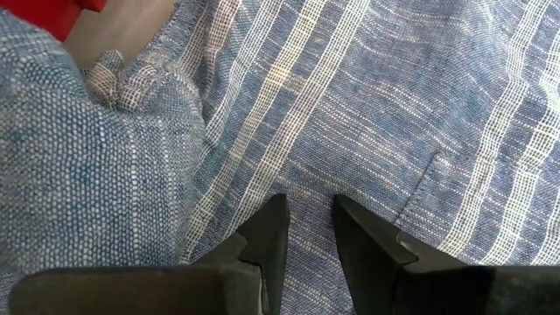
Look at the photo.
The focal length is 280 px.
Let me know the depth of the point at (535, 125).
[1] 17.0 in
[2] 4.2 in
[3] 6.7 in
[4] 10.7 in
2
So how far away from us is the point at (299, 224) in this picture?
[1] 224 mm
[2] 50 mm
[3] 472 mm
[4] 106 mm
4
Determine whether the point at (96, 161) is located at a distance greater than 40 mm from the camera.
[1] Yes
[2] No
1
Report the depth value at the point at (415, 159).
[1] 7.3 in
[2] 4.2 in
2
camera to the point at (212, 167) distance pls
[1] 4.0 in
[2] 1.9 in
1
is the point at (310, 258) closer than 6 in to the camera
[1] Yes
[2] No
1
